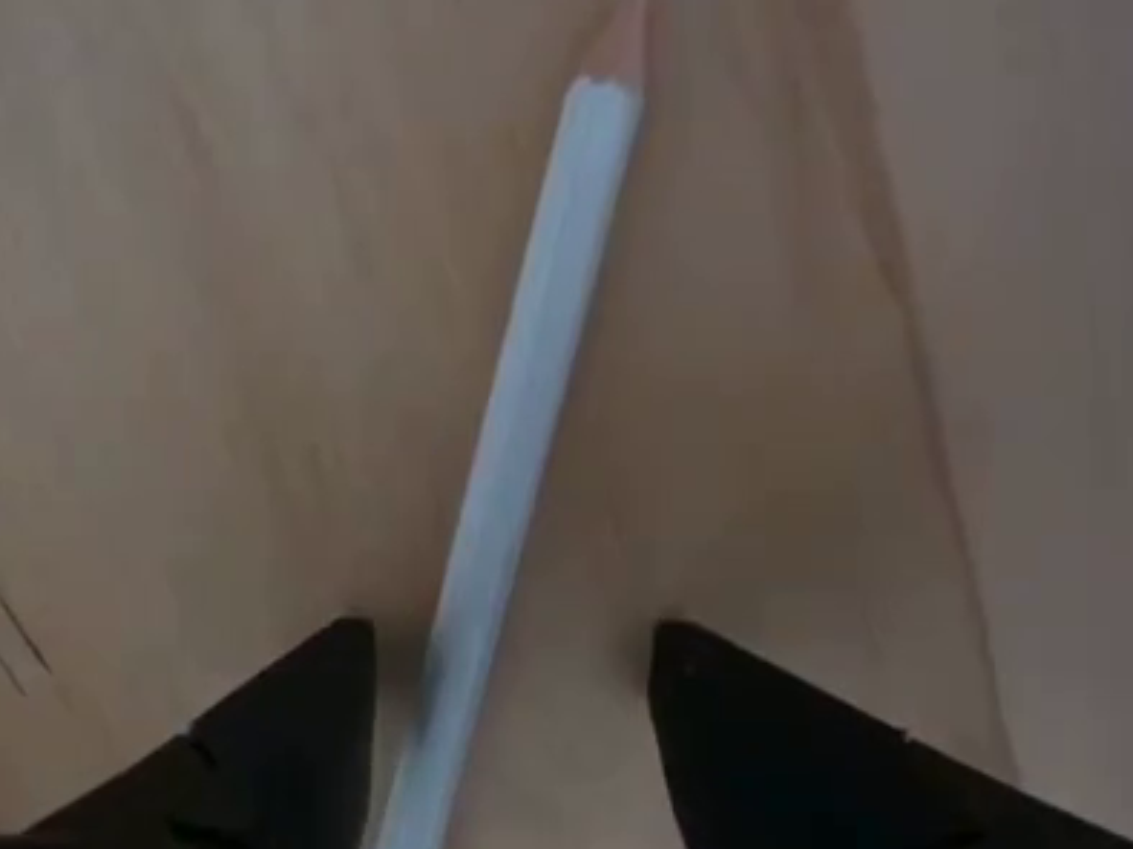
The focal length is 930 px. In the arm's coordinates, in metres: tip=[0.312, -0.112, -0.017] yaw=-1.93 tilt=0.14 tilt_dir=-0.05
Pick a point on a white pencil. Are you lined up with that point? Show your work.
White pencil: at (501, 502)
Going straight down, the gripper lands at: (535, 671)
Error right in the picture ≈ -0.004 m
Error up in the picture ≈ 0.022 m
Picture right, in the arm's axes = (cos(yaw), sin(yaw)) = (cos(-1.93), sin(-1.93)) = (-0.352, -0.936)
Picture up, in the arm's axes = (-sin(yaw), cos(yaw)) = (0.936, -0.352)
Move = error right * picture right + error up * picture up = -0.004 * (-0.352, -0.936) + 0.022 * (0.936, -0.352) = (0.022, -0.004) m
New position = tip + move = (0.312, -0.112) + (0.022, -0.004) = (0.334, -0.116) m
Length of the move = sqrt(0.022^2 + (-0.004)^2) = 0.022 m
Lined up (within 0.02 m)? 0.022 >= 0.02, so no
